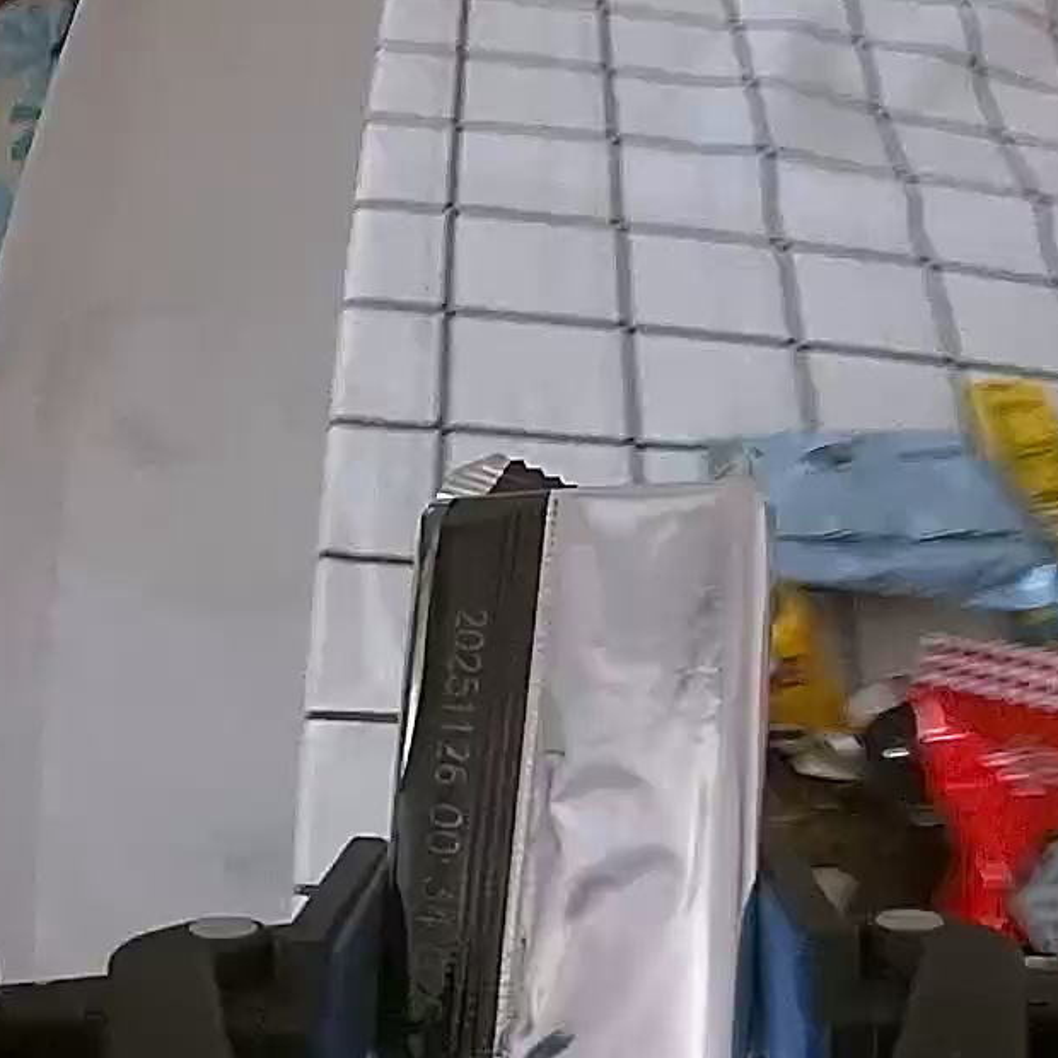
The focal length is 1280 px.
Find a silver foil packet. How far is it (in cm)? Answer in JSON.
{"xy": [582, 744], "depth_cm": 13.6}
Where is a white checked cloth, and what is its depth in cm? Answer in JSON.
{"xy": [792, 89], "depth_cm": 40.7}
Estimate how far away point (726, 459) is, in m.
0.306
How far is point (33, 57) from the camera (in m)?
0.651
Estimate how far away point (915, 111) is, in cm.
41.4
